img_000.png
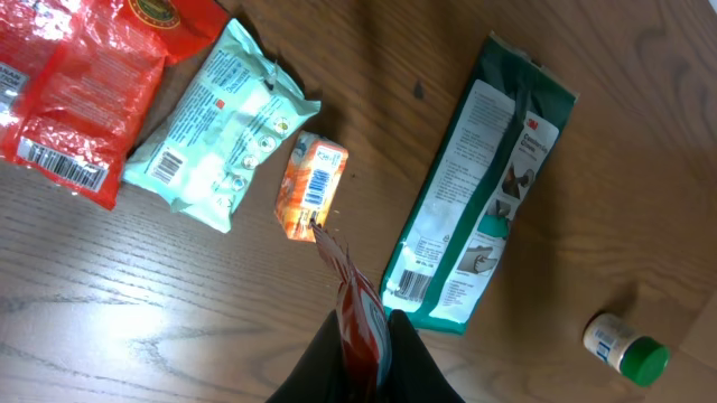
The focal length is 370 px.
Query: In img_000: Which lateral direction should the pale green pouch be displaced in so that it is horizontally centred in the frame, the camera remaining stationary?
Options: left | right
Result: right
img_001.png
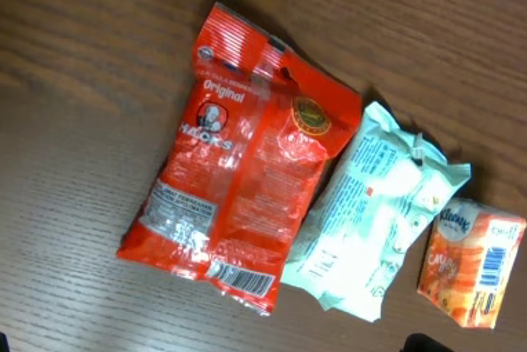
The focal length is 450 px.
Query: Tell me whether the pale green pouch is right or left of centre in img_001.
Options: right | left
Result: right
